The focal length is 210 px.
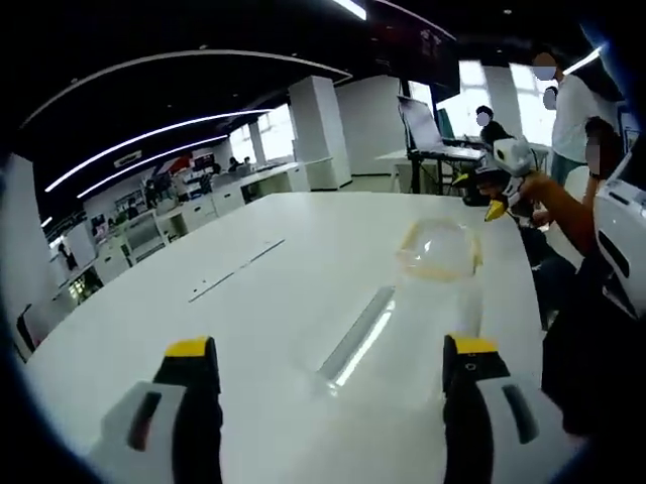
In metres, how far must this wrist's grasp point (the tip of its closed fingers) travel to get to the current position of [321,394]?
0.12

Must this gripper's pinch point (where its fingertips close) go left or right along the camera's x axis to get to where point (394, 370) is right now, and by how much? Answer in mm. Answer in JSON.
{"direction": "right", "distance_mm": 72}

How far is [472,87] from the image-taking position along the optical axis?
2711 millimetres

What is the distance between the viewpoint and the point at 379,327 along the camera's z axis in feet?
0.81

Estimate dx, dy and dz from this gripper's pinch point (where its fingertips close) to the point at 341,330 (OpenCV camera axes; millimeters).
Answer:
(20, 61, 130)

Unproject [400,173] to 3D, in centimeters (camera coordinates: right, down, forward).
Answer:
(88.3, -83.2, 240.2)

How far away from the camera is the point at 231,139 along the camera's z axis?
18.284 ft

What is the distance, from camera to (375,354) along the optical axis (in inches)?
8.27

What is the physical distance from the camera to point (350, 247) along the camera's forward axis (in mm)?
446

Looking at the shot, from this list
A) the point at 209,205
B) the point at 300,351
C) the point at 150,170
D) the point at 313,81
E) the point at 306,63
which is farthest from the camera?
the point at 150,170

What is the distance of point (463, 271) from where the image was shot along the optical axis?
11.61 inches

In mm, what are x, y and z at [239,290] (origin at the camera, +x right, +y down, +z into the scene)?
(-167, 92, 372)

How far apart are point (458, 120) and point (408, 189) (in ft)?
8.53

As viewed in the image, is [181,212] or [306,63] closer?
[181,212]

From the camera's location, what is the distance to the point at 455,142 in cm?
121.8

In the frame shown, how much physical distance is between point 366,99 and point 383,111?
488 millimetres

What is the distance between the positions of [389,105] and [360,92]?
75.5 centimetres

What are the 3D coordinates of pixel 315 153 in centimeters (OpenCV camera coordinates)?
(-25.4, -181.4, 411.0)

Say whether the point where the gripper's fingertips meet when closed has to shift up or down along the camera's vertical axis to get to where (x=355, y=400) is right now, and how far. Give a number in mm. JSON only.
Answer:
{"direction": "down", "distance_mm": 104}

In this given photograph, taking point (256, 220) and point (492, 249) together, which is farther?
point (256, 220)

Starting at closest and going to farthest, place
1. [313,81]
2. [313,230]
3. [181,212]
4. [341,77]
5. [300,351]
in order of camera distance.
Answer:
[300,351] → [313,230] → [181,212] → [313,81] → [341,77]

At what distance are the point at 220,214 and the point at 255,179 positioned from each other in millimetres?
782

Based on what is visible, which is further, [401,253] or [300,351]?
[401,253]

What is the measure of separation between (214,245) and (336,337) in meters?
0.54

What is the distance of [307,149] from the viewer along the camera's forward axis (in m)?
4.18

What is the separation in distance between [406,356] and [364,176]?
4912mm

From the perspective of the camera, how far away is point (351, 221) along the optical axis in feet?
1.92
